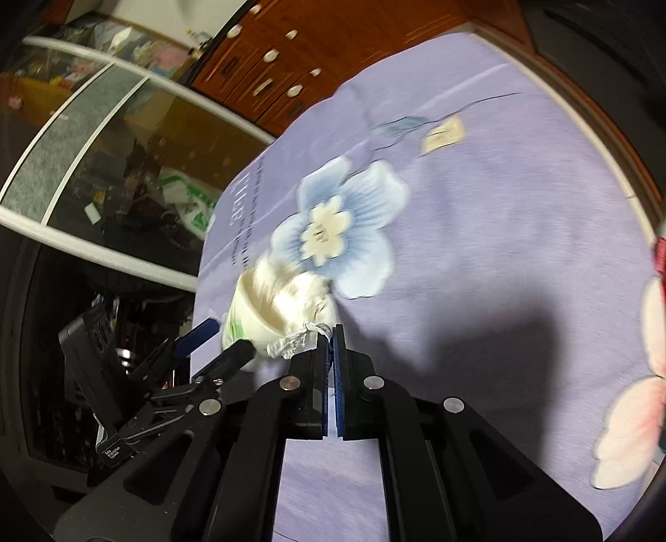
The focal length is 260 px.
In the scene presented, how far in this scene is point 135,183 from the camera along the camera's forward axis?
45.88 inches

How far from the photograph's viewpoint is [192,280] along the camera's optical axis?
0.738 metres

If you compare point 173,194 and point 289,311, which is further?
point 173,194

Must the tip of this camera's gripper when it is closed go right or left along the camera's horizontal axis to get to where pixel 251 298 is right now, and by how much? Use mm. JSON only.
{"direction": "left", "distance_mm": 60}

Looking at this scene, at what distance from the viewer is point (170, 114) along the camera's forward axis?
0.972m

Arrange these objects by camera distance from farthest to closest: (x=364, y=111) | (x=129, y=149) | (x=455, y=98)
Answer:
(x=129, y=149), (x=364, y=111), (x=455, y=98)

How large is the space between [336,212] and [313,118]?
7.65 inches

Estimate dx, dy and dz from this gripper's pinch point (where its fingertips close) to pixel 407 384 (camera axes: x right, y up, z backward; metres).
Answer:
(0.048, -0.036, -0.015)

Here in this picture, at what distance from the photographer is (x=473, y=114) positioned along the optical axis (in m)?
0.155

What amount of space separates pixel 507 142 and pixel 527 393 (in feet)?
0.527

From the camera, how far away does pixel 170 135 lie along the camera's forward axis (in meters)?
1.085

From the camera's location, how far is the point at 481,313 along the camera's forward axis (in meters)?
0.125

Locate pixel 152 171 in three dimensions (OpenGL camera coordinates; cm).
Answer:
(-100.6, 55.1, -112.6)

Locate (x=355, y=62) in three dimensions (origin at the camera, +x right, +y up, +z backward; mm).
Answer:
(121, 976, -920)

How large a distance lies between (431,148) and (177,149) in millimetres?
1533

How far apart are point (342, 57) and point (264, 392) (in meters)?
1.314

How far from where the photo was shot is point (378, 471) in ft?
0.435

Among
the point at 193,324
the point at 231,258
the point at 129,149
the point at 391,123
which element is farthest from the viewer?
the point at 129,149

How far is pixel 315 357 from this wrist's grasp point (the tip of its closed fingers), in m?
0.031

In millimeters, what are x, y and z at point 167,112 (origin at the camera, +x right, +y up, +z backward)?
(-839, 806, -941)

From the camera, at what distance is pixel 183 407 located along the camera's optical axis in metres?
0.130

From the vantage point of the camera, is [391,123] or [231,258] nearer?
[391,123]

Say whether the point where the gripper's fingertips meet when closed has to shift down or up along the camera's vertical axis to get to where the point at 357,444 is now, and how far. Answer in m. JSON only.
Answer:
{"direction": "down", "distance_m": 0.089}

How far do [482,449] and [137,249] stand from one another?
1725mm

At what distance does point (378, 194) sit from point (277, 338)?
0.450 ft

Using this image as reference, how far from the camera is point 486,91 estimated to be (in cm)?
14.8

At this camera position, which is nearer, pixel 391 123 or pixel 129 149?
pixel 391 123
